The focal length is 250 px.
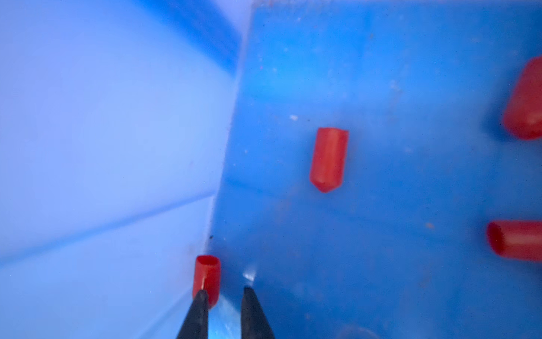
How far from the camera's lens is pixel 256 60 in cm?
9.9

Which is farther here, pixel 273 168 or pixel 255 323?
pixel 273 168

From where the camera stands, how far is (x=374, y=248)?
96 millimetres

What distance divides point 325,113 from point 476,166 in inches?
1.79

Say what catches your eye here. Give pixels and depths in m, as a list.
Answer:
- screw protection sleeves [329,159]: 0.090 m

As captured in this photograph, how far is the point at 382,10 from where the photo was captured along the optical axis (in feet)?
0.29

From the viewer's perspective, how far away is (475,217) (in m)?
0.09

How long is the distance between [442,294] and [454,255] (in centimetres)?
1.2

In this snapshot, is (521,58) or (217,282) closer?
(521,58)

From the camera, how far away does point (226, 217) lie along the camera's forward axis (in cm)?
11.0

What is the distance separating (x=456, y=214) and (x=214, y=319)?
3.86 inches

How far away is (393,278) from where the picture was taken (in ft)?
0.31

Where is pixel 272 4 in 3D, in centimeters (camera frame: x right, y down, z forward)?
(0.0, -5.9, 9.5)

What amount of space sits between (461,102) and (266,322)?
86 millimetres

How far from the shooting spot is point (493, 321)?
0.09 metres

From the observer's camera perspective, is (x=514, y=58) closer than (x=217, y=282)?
Yes

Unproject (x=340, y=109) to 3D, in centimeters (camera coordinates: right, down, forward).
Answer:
(2.4, -2.0, 9.5)

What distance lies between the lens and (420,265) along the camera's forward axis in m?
0.09
